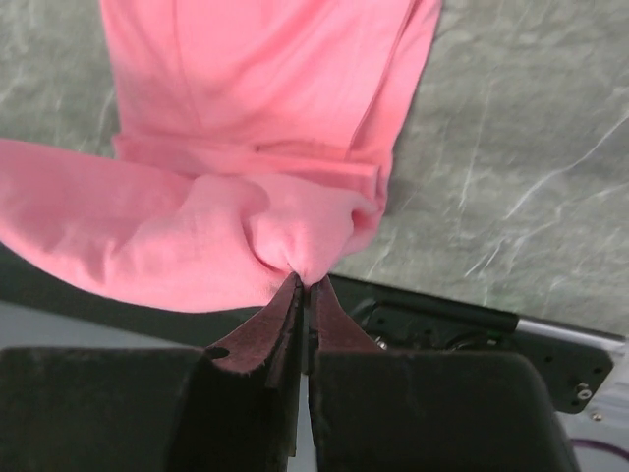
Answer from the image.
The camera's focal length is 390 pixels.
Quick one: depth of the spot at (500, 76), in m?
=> 0.242 m
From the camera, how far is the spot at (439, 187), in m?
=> 0.280 m
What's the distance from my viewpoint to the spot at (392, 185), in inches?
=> 11.2 in
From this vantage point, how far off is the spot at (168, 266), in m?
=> 0.151 m
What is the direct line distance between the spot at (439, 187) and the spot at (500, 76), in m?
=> 0.081 m
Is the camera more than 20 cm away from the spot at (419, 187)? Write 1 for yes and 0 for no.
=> 1
